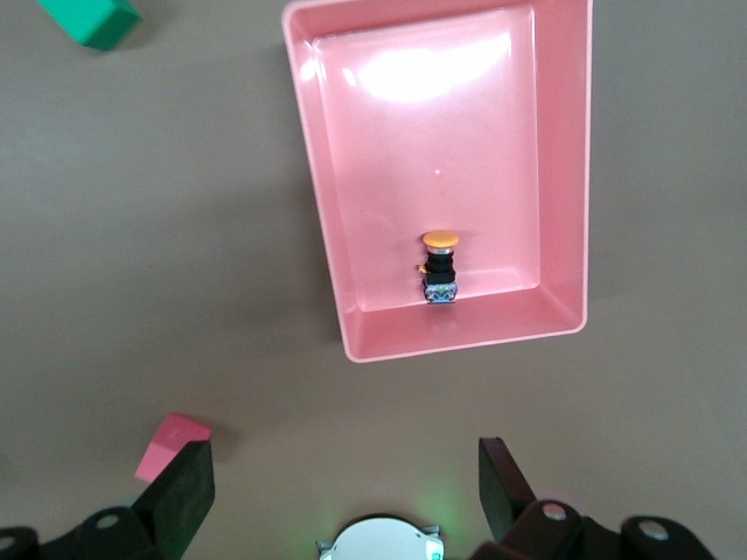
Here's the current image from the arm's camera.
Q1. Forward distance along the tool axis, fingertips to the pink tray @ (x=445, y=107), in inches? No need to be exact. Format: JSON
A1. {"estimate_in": 13}

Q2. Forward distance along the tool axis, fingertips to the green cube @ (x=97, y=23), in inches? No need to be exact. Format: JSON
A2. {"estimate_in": 10}

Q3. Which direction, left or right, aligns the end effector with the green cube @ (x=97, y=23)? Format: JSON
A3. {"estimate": "left"}

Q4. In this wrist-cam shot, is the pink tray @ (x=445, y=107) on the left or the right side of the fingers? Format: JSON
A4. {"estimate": "right"}

